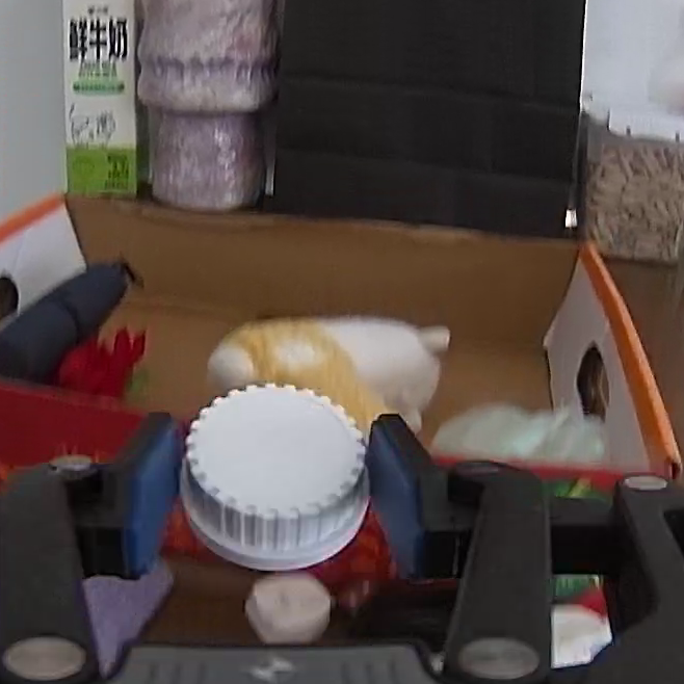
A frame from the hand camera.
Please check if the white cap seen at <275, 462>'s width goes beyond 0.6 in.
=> Yes.
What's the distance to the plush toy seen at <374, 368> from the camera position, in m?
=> Estimated at 0.336 m.
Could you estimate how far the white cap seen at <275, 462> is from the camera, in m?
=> Roughly 0.122 m from the viewpoint.
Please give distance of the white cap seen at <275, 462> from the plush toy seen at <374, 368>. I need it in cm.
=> Around 21.9 cm.
